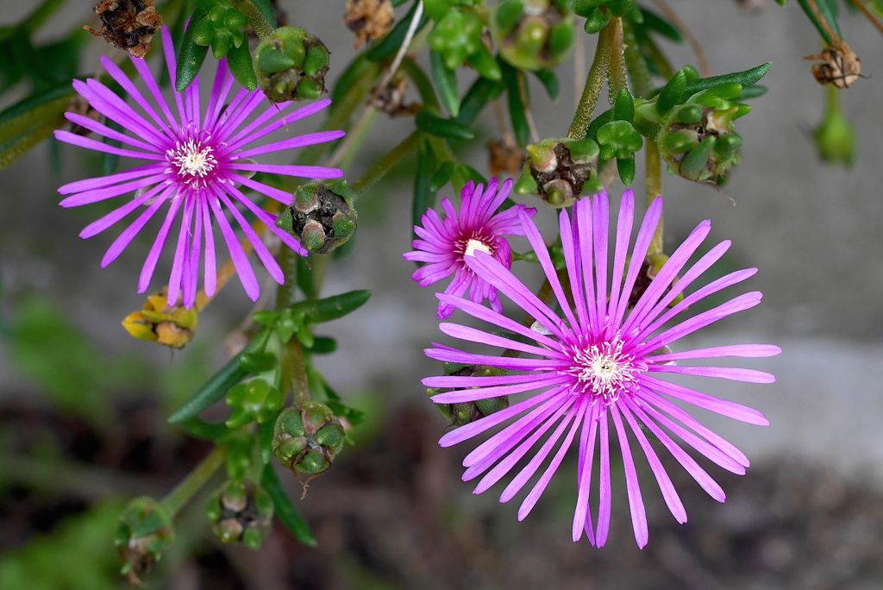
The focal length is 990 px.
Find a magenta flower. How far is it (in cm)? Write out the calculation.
Pixel: (598, 366)
Edges: (518, 517), (701, 222)
Size in pixels = sqrt((701 - 518)^2 + (517 - 222)^2) = 347 px
Real size: about 4.5 cm
Depth = focal length * real size / size in pixels = 990 * 4.5 / 347 = 12.8 cm
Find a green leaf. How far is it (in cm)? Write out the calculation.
Pixel: (220, 380)
Edges: (172, 423), (269, 333)
Size in pixels = sqrt((269 - 172)^2 + (423 - 333)^2) = 132 px
Real size: about 2.0 cm
Depth = focal length * real size / size in pixels = 990 * 2.0 / 132 = 15.0 cm
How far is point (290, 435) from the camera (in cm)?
13.2
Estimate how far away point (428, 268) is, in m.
0.125
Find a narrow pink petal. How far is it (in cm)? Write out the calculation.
Pixel: (631, 483)
Edges: (614, 405), (644, 547)
Size in pixels = sqrt((644 - 614)^2 + (547 - 405)^2) = 145 px
Real size: about 1.9 cm
Depth = focal length * real size / size in pixels = 990 * 1.9 / 145 = 13.0 cm
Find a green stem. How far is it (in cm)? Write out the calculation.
Pixel: (593, 82)
Edges: (576, 139), (614, 19)
Size in pixels = sqrt((614 - 576)^2 + (139 - 19)^2) = 126 px
Real size: about 1.6 cm
Depth = focal length * real size / size in pixels = 990 * 1.6 / 126 = 12.6 cm
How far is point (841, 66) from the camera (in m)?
0.149
